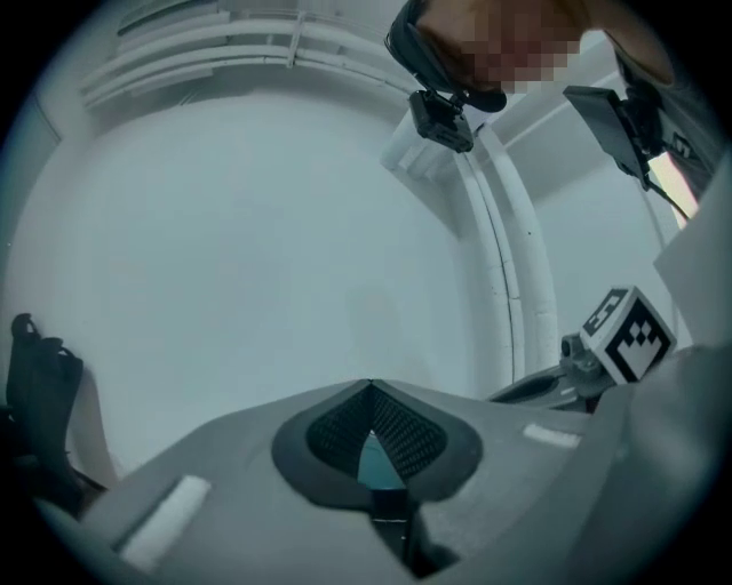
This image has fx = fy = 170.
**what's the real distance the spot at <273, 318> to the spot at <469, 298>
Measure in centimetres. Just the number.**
105.7

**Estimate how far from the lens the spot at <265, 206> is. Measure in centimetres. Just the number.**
61.6

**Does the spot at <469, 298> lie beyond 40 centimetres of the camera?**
yes

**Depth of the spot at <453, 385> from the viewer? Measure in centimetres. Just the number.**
83.6

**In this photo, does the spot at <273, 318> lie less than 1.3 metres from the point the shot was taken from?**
yes

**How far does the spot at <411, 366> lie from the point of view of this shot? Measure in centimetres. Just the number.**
75.3

